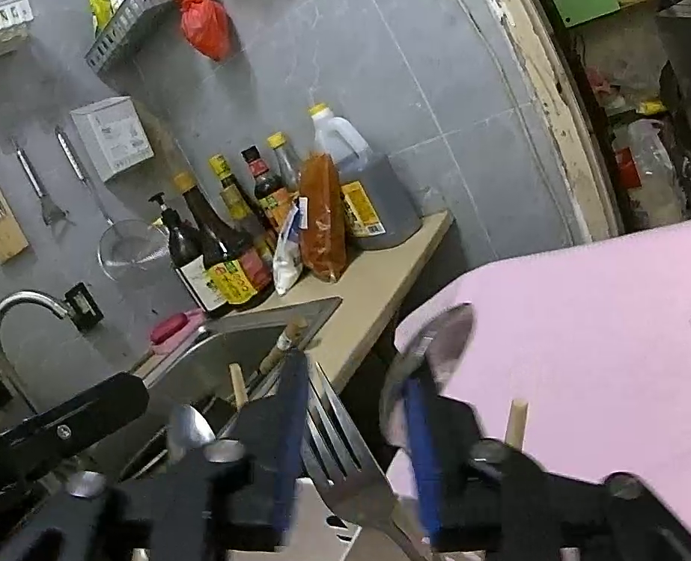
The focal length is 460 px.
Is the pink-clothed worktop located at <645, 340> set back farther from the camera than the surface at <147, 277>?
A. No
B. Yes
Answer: A.
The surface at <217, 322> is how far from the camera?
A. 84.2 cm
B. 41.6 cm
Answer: A.
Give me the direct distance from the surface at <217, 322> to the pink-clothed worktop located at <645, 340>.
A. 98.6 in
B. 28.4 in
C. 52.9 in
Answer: B.
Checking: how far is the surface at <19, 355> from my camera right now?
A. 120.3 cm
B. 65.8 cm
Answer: B.
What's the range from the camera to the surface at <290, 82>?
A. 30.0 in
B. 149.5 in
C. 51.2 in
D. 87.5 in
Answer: A.
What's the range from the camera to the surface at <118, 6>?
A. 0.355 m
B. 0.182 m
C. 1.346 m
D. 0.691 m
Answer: D.
